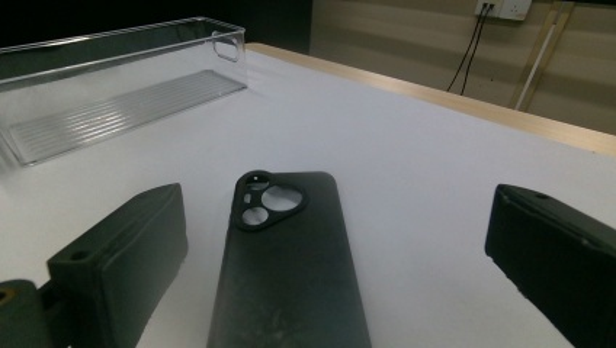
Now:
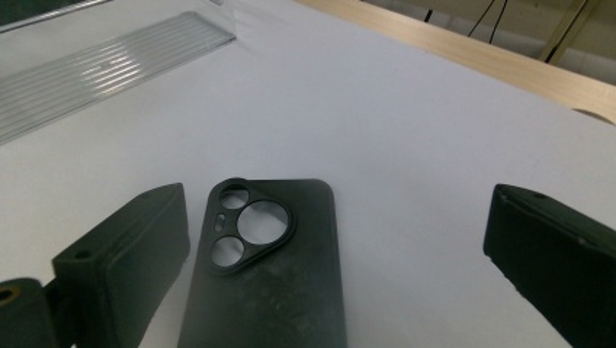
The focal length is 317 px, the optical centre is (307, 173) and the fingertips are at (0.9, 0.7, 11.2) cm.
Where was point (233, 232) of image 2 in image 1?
[258, 204]
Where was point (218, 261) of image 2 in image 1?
[248, 221]
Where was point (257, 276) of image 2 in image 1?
[280, 230]
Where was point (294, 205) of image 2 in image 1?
[306, 186]
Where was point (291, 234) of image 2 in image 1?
[304, 204]
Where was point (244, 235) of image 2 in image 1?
[267, 206]
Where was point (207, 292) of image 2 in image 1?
[240, 241]
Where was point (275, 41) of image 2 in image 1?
[280, 89]
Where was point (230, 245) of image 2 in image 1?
[256, 212]
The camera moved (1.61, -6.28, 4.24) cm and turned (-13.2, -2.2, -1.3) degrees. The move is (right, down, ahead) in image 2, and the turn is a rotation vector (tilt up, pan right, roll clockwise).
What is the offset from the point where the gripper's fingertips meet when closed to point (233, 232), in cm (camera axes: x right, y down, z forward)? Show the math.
Same point in image 1: (258, 204)
Lens distortion: small
Corrected for the turn = (258, 204) rotated by (13.2, 2.2, 1.3) degrees = (270, 130)
Parallax in y = 130 - 232 = -102 px
Pixels from centre = 130 - 173 = -43 px
Depth = (focal length * move down - pixels from centre * move ahead) / parallax = (317 * (-6.28) - (-43) * 4.24) / (-102) = (-1990.76 - (-182.32)) / (-102) = -1808.44 / (-102) = 17.7 cm
Right of the camera = (x - centre x) * depth / focal length = (233 - 307) * 17.7 / 317 = -4.1 cm
Down from the camera = (y - centre y) * depth / focal length = (232 - 173) * 17.7 / 317 = 3.3 cm
From the fingertips = (right, down, depth) - fingertips = (-4.1, 3.3, 17.7) - (0.9, 0.7, 11.2) = (-5.0, 2.6, 6.5) cm
Between the fingers? no
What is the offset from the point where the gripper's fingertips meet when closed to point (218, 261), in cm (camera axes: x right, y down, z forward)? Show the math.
Same point in image 1: (248, 221)
Lens distortion: small
Corrected for the turn = (248, 221) rotated by (13.2, 2.2, 1.3) degrees = (261, 146)
Parallax in y = 146 - 261 = -115 px
Pixels from centre = 146 - 173 = -27 px
Depth = (focal length * move down - pixels from centre * move ahead) / parallax = (317 * (-6.28) - (-27) * 4.24) / (-115) = (-1990.76 - (-114.48)) / (-115) = -1876.28 / (-115) = 16.3 cm
Right of the camera = (x - centre x) * depth / focal length = (218 - 307) * 16.3 / 317 = -4.6 cm
Down from the camera = (y - centre y) * depth / focal length = (261 - 173) * 16.3 / 317 = 4.5 cm
From the fingertips = (right, down, depth) - fingertips = (-4.6, 4.5, 16.3) - (0.9, 0.7, 11.2) = (-5.5, 3.8, 5.1) cm
Between the fingers? no
